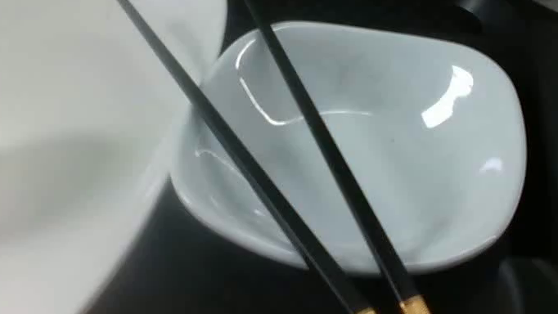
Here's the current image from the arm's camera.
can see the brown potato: false
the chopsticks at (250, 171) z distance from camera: 0.273 m
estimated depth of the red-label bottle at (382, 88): not in view
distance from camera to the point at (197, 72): 0.315 m
